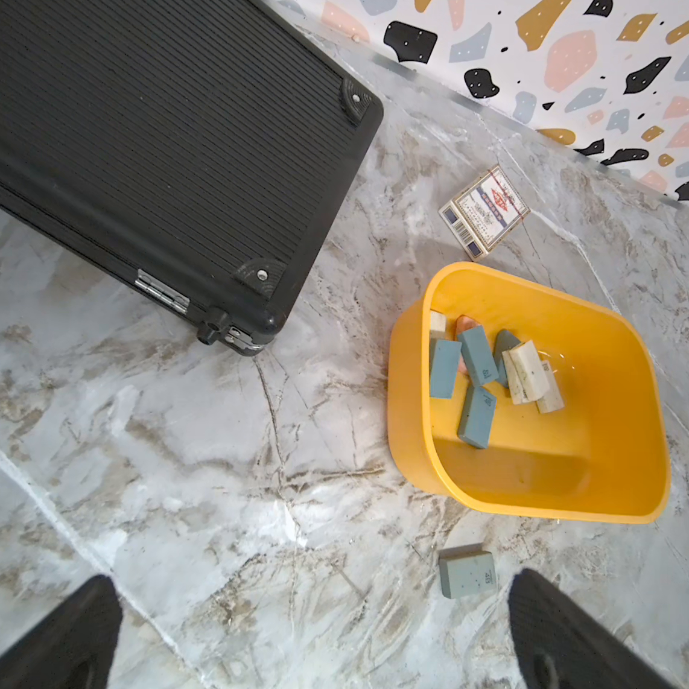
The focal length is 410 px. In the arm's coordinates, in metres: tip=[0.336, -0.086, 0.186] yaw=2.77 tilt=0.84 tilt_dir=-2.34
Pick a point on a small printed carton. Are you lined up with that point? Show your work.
Small printed carton: at (484, 211)
Spot straight below the gripper: (203, 531)
Gap right in the picture: about 0.237 m
Gap up in the picture: about 0.259 m
Picture right, in the arm's axes = (cos(yaw), sin(yaw)) = (cos(2.77), sin(2.77)) = (-0.932, 0.363)
Picture up, in the arm's axes = (-sin(yaw), cos(yaw)) = (-0.363, -0.932)
Move = gap right * picture right + gap up * picture up = 0.237 * (-0.932, 0.363) + 0.259 * (-0.363, -0.932) = (-0.315, -0.155) m
New position = tip + move = (0.336, -0.086) + (-0.315, -0.155) = (0.021, -0.241) m
Distance to move = sqrt((-0.315)^2 + (-0.155)^2) = 0.351 m
Lined up (within 0.02 m)? 0.351 >= 0.02, so no
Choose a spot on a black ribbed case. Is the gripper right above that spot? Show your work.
Black ribbed case: at (87, 142)
Spot straight below the gripper: (203, 531)
Gap right in the picture: about -0.083 m
Gap up in the picture: about 0.189 m
Picture right, in the arm's axes = (cos(yaw), sin(yaw)) = (cos(2.77), sin(2.77)) = (-0.932, 0.363)
Picture up, in the arm's axes = (-sin(yaw), cos(yaw)) = (-0.363, -0.932)
Move = gap right * picture right + gap up * picture up = -0.083 * (-0.932, 0.363) + 0.189 * (-0.363, -0.932) = (0.009, -0.206) m
New position = tip + move = (0.336, -0.086) + (0.009, -0.206) = (0.345, -0.292) m
Distance to move = sqrt(0.009^2 + (-0.206)^2) = 0.206 m
Lined up (within 0.02 m)? 0.206 >= 0.02, so no
